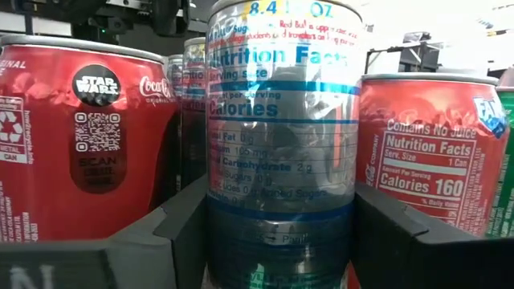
Q1. For a viewer looking at a mirror reflection of this photo, which item sits on the left-hand side, the red can at (430, 152) or the slim blue-and-silver can at (280, 120)?
(A) the red can (B) the slim blue-and-silver can
A1. A

Q2. Which direction, right or left in the image, do you nudge the Coca-Cola can at (84, 137) to move it farther from the slim blue-and-silver can at (280, 120)?
(A) right (B) left
A2. B

Q3. If the gripper visits the red can at (430, 152) and then comes home, is the homeward part of the trip rightward as seen from the wrist camera?
(A) yes (B) no
A3. B

